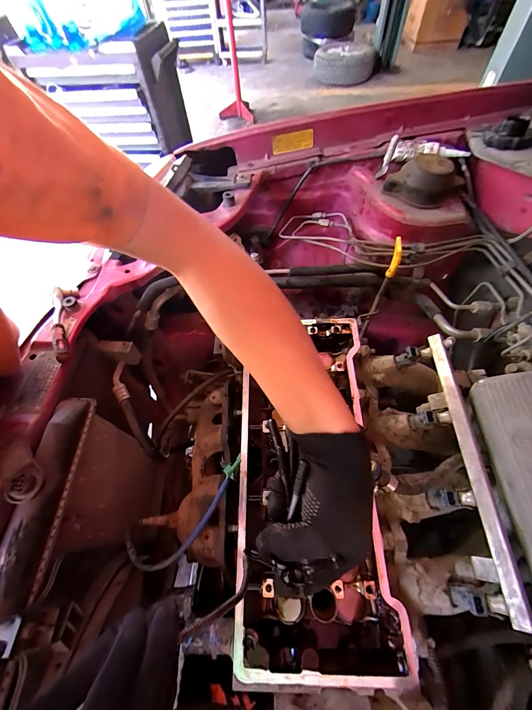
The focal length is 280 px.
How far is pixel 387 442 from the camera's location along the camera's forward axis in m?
0.373

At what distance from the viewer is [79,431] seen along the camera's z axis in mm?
377

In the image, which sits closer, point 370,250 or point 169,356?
point 370,250

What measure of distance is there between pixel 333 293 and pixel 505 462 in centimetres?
43.3

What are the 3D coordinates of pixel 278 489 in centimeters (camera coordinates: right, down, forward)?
(1.2, 12.1, 24.9)

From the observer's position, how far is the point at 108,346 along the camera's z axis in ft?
1.669

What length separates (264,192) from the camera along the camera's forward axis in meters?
0.571

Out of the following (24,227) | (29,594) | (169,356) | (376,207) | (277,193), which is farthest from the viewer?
(169,356)

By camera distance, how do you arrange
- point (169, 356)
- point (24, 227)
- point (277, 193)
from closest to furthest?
point (24, 227) < point (277, 193) < point (169, 356)

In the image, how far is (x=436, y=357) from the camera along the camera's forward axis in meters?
0.358

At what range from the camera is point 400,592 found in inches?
11.88

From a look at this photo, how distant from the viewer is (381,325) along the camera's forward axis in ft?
2.152

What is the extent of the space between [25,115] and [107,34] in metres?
1.791

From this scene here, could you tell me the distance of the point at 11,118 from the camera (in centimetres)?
15.1

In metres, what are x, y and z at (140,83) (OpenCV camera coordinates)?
(-0.611, -1.321, 1.344)

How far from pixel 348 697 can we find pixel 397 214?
2.059 feet

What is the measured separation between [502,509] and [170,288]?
0.576 metres

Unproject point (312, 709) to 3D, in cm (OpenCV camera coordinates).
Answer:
(4.5, 34.3, 26.7)

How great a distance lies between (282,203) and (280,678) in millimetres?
711

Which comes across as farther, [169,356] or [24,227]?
[169,356]

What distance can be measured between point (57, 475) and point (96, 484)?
0.397 feet

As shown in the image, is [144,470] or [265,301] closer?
[265,301]

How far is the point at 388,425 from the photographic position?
36.9cm
